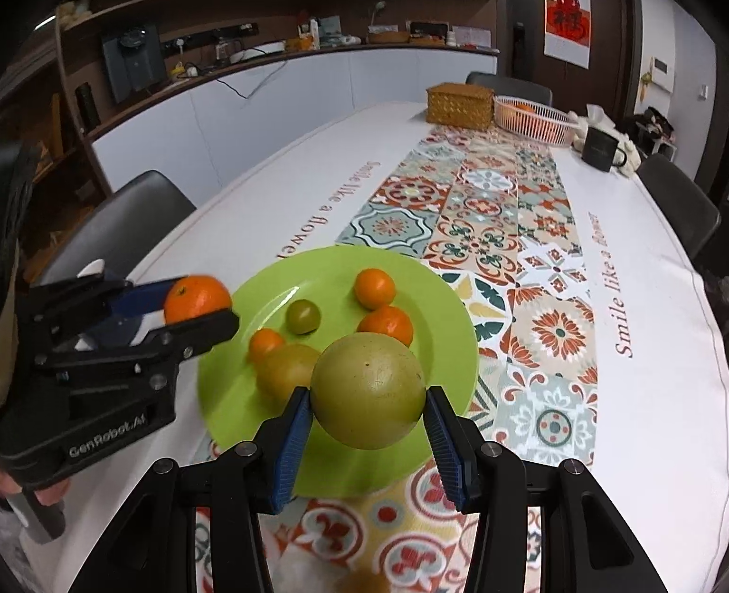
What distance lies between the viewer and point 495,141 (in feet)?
1.803

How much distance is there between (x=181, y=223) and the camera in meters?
0.447

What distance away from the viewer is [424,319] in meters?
0.228

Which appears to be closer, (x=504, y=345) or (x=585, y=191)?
(x=504, y=345)

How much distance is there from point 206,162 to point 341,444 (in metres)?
1.080

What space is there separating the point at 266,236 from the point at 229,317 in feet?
0.776

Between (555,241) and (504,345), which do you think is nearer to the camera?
(504,345)

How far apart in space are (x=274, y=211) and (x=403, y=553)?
0.410 metres

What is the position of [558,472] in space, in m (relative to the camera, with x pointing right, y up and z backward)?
(0.057, -0.051, -0.060)

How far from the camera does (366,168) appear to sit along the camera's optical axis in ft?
1.512

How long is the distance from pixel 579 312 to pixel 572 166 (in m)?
0.467

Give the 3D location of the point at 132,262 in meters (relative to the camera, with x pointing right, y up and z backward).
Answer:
(-0.390, 0.064, -0.378)

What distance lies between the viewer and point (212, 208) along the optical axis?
433 mm

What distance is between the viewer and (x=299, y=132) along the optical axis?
126.6cm

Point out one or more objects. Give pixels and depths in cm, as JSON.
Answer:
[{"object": "pear", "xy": [283, 374], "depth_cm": 16.6}, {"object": "big green fruit", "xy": [367, 396], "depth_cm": 10.1}, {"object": "small green fruit", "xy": [303, 315], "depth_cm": 22.5}]

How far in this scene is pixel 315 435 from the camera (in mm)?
178

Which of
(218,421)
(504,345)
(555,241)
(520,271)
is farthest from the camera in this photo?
(555,241)

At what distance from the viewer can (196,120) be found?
2.504ft
